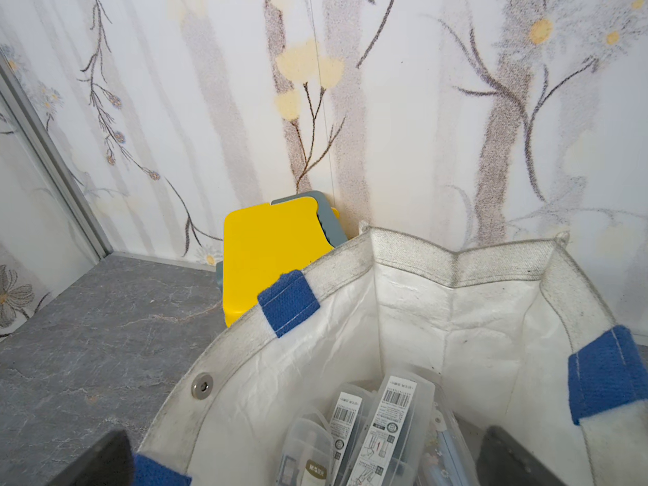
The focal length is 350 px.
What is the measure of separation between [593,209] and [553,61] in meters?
0.168

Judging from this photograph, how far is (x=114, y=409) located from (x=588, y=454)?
1.717 ft

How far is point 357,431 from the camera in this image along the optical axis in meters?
0.283

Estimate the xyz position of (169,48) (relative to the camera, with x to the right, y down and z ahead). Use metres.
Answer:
(-0.226, -0.263, 0.498)

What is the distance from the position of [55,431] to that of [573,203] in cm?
72.1

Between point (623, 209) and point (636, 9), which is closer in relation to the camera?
point (636, 9)

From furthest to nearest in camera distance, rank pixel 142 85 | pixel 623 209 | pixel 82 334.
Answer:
pixel 82 334
pixel 142 85
pixel 623 209

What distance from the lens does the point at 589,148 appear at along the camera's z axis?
1.333ft

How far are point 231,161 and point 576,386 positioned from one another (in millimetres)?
513

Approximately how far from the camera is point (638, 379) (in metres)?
0.165

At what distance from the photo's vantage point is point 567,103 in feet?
1.285

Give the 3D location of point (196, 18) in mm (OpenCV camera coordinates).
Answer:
(-173, -281, 464)

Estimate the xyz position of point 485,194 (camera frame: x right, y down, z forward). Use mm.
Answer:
(205, -58, 469)

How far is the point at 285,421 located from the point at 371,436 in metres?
0.069

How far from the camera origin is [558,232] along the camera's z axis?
0.463 metres

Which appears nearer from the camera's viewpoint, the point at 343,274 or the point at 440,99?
the point at 343,274

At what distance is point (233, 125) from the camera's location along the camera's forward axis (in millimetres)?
532

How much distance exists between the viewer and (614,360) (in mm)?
177

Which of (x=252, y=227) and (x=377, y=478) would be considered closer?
(x=377, y=478)

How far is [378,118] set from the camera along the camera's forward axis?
46.1 centimetres

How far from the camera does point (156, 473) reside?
0.164 m

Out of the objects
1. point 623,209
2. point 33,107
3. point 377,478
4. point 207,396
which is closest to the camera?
point 207,396

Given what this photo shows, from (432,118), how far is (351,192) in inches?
5.67
